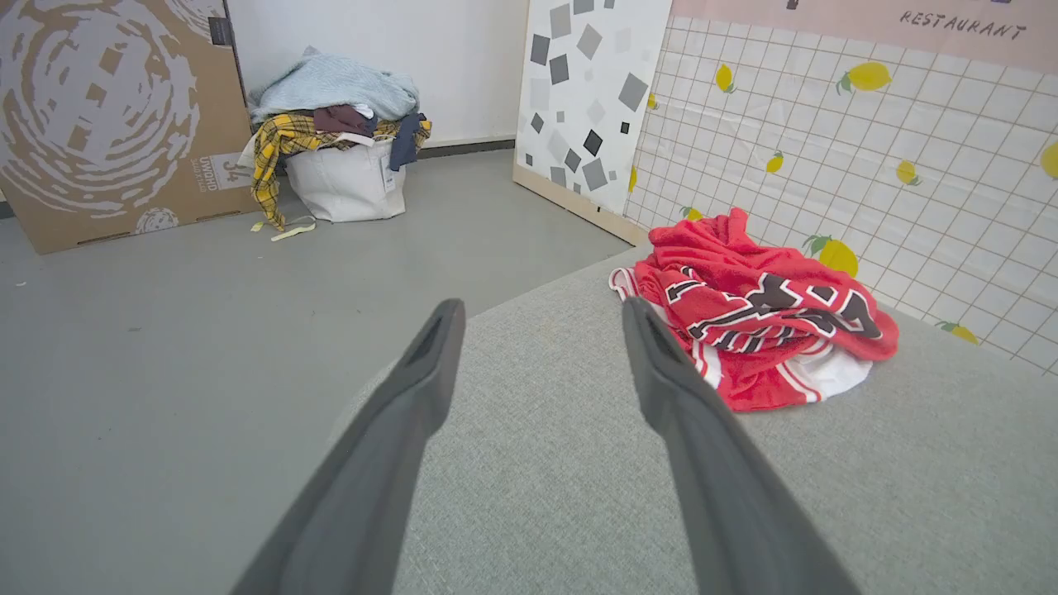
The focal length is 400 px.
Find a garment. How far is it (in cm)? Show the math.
Location: (783, 331)
Edges: (675, 225), (840, 391)
Apparent span = sqrt((840 - 675)**2 + (391 - 225)**2) = 234 px
Real span ~ 17.7 cm
Distance from the camera = focal length * real span / apparent span = 400 * 17.7 / 234 = 30.3 cm
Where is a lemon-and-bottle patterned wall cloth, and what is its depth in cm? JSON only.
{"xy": [876, 143], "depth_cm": 74.9}
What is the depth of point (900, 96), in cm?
70.2
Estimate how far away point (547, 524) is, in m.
0.21
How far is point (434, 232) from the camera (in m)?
1.26
